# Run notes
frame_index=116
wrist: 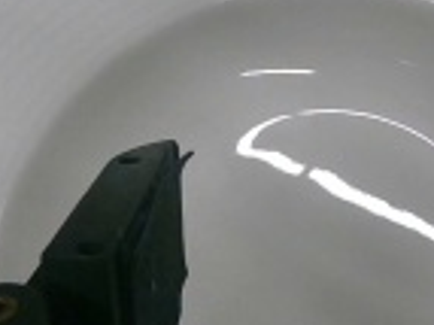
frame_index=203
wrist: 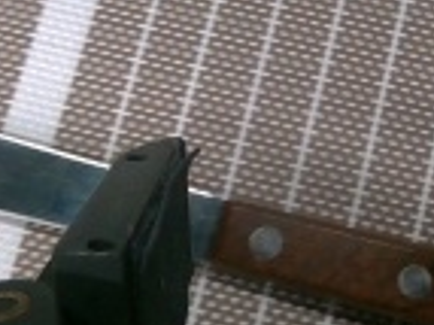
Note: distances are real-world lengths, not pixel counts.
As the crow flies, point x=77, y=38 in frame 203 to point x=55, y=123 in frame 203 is 2cm.
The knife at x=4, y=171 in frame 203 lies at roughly 14cm from the camera.
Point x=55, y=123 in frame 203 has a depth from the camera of 14cm.
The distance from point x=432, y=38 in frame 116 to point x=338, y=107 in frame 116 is 3cm.
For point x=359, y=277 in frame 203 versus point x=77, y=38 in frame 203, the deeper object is point x=77, y=38 in frame 203.
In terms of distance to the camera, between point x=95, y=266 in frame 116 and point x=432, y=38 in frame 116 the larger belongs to point x=432, y=38 in frame 116.
